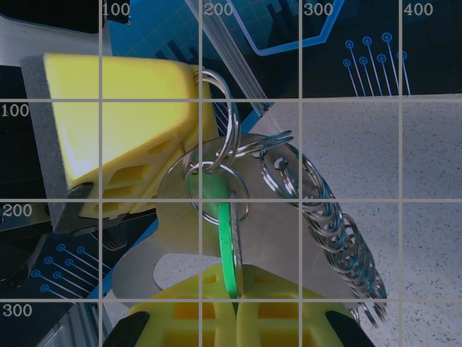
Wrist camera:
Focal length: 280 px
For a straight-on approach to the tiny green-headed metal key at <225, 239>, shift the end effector 0 centimetres to the left and 3 centimetres up.
